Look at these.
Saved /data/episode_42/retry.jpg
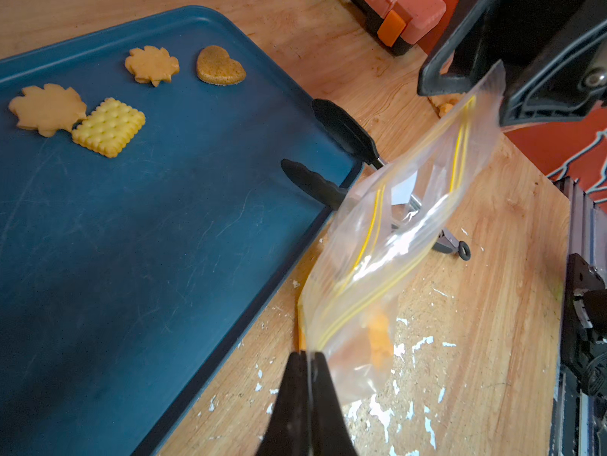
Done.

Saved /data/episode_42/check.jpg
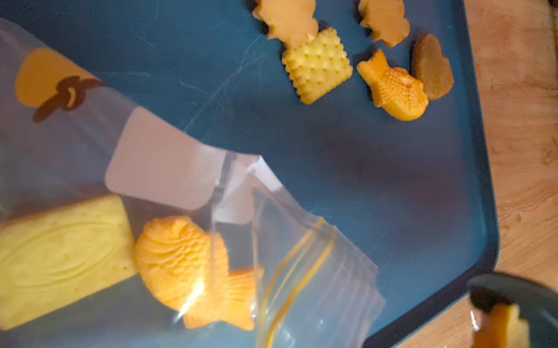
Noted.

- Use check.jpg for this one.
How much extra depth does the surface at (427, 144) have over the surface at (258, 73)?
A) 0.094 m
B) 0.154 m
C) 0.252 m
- A
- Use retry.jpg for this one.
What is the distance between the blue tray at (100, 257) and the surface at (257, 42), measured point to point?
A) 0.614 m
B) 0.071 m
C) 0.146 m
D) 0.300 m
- D
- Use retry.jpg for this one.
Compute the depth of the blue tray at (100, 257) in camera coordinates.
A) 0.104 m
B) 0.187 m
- B
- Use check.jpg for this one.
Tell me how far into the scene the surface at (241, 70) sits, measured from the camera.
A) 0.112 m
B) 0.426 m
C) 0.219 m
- C
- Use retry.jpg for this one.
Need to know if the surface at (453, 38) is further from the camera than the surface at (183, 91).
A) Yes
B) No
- B
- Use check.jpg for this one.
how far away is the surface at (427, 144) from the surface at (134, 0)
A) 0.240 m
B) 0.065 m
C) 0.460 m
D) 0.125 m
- A
